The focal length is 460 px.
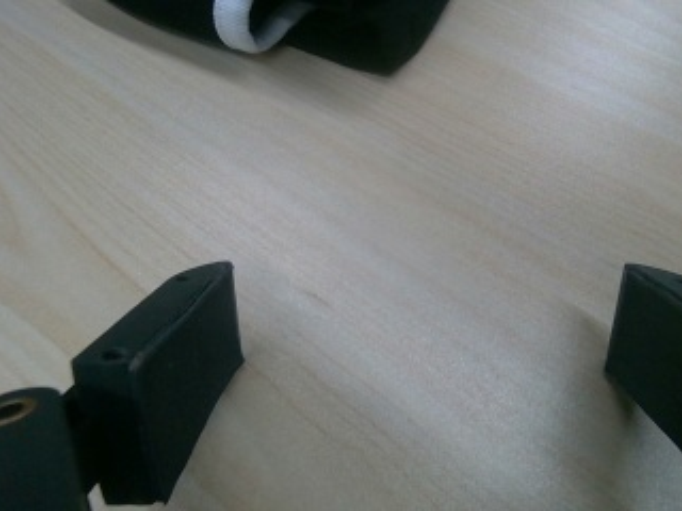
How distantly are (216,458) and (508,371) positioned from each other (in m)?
0.068

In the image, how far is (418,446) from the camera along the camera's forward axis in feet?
0.330

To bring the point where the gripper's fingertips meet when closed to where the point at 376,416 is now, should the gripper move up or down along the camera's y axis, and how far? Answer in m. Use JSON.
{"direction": "down", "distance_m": 0.030}

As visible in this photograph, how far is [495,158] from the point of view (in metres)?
0.134

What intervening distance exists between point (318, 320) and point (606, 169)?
9.4cm

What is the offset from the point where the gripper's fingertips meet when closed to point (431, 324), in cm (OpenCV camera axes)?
(0.4, 1.1, 0.2)

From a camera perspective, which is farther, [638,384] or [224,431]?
[224,431]

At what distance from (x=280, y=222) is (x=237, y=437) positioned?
2.18 inches

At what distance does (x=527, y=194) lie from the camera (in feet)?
0.419

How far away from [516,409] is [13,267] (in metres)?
0.131

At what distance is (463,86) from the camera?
0.148 m

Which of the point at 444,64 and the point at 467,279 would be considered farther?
the point at 444,64

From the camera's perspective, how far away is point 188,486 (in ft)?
0.329

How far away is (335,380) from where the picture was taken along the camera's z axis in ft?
0.356

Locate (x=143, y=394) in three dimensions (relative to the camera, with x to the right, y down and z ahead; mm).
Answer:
(-26, 18, 63)

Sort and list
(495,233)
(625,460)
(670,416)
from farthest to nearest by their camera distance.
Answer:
(495,233) > (625,460) > (670,416)

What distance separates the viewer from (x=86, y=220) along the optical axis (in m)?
0.133

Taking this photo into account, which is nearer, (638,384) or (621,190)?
(638,384)

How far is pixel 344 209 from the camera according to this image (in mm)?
129

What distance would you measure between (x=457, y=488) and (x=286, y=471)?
3.7 cm

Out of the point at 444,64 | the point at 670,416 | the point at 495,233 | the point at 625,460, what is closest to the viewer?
the point at 670,416

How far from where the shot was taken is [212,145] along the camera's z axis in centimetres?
14.2

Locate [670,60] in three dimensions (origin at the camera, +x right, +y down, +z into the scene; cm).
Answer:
(11.2, -6.7, 14.8)

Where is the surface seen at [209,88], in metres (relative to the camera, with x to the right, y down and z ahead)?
(-0.042, -0.054, 0.153)

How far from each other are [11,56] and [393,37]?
5.04 inches

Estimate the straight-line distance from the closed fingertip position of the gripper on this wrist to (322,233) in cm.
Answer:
3.0

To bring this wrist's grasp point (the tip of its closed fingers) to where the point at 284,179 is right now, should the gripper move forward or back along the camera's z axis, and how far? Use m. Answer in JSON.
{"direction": "forward", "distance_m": 0.024}
